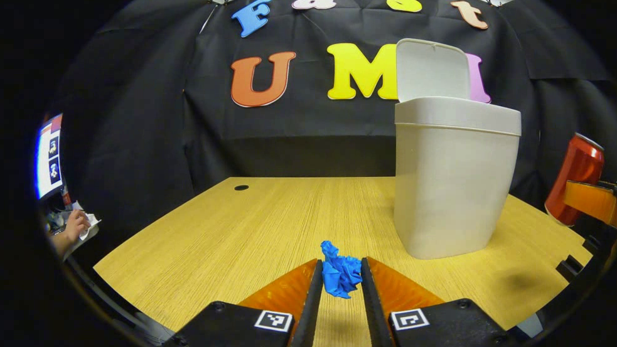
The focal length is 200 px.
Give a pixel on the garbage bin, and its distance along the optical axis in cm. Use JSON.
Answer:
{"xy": [455, 184], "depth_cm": 21.3}

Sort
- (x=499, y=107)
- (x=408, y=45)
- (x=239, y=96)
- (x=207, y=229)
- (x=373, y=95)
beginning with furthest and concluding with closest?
(x=239, y=96)
(x=373, y=95)
(x=207, y=229)
(x=408, y=45)
(x=499, y=107)

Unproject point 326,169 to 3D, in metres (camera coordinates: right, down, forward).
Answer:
(0.067, -0.016, 0.743)

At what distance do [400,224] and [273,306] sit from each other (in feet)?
1.064

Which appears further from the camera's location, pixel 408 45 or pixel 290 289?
pixel 408 45

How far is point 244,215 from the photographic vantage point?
1.536 feet

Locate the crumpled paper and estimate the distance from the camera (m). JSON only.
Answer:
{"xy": [340, 275], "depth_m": 0.121}

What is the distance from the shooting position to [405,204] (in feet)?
1.010

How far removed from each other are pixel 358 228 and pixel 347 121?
0.465 m

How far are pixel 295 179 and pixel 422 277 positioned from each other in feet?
1.896

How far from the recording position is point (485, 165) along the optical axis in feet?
0.628

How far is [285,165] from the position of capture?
771 mm

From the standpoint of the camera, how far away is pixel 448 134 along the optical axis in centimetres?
19.6

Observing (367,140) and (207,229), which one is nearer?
(207,229)

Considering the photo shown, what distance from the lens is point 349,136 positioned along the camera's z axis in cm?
69.2

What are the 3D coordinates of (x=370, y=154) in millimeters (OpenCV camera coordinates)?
(221, -81, 692)

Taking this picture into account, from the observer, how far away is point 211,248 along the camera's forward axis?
0.330 metres

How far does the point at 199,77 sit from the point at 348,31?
690 millimetres

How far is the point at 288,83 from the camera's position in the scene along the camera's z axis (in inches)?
28.22
